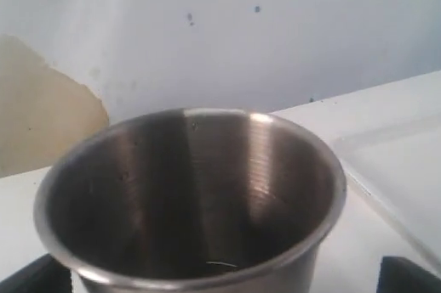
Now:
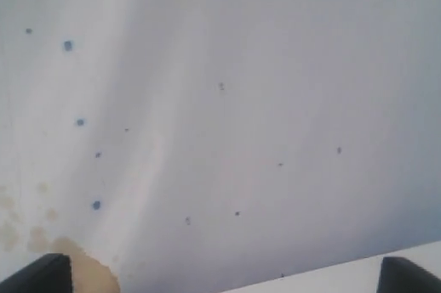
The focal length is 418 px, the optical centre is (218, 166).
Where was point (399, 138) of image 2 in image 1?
out of view
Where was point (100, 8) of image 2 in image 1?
out of view
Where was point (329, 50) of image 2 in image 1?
out of view
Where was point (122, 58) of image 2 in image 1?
out of view
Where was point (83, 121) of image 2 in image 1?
out of view
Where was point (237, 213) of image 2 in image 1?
[257, 8]
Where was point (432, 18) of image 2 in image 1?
out of view
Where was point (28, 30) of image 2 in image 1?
out of view
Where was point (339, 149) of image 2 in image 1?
out of view
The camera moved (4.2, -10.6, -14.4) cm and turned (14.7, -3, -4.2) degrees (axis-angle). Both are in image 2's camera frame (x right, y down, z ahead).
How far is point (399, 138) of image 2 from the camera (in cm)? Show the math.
In image 1: out of view, so can't triangulate
Depth ≈ 63.4 cm
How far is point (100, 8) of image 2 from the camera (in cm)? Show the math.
In image 1: out of view, so can't triangulate
Depth ≈ 43.1 cm
